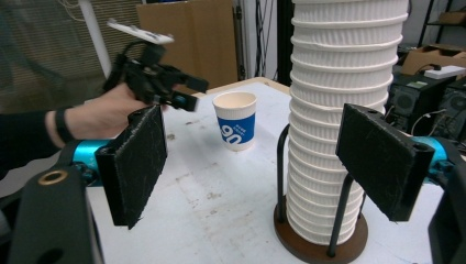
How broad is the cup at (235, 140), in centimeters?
Approximately 6.4 cm.

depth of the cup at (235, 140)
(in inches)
Approximately 17.0 in.

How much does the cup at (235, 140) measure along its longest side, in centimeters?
Approximately 10.8 cm.

